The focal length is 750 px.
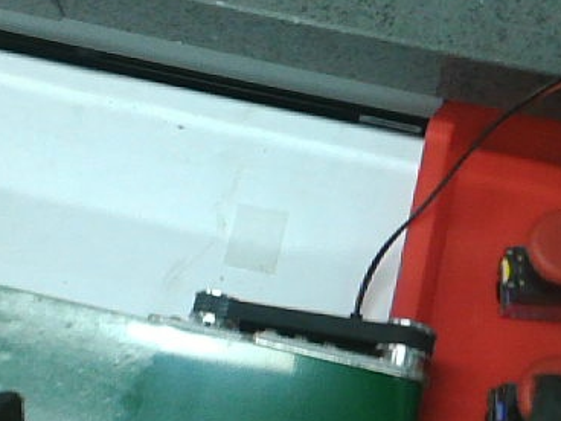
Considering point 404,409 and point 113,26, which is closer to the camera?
point 404,409

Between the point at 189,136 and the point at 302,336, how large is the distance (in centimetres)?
16.8

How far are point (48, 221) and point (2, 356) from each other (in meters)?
0.122

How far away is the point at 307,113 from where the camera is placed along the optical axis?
18.61 inches

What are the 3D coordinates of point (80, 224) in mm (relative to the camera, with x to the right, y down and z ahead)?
(-118, 9, 441)

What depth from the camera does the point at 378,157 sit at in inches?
17.97

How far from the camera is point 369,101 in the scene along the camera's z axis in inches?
18.00

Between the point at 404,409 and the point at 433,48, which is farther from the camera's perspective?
the point at 433,48

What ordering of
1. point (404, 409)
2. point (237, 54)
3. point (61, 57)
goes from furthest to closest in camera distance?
1. point (61, 57)
2. point (237, 54)
3. point (404, 409)

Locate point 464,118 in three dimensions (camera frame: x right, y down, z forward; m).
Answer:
(0.103, -0.052, 0.427)

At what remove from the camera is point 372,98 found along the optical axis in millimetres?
453

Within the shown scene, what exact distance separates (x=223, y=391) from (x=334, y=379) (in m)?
0.049

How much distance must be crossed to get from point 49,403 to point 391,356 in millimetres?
152

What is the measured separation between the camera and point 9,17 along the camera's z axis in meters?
0.466

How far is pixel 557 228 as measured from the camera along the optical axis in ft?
1.144

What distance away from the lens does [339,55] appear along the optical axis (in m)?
0.396

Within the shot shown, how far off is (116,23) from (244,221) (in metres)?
0.132

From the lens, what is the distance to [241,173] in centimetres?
45.4

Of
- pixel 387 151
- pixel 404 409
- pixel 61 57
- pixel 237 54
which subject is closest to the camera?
pixel 404 409

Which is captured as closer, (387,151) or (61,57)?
(387,151)

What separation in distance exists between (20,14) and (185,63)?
0.101 metres

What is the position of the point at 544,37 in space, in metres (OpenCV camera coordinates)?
(0.130, -0.085, 0.375)

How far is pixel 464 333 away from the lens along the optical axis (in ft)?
1.325
